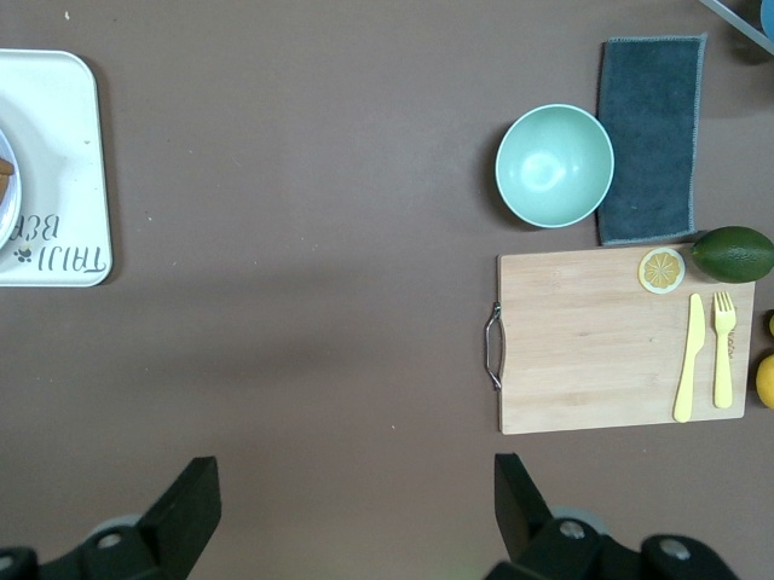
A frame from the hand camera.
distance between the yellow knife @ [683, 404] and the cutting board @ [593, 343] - 15.1 centimetres.
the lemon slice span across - 5.8 centimetres.
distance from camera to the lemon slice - 57.4 centimetres.
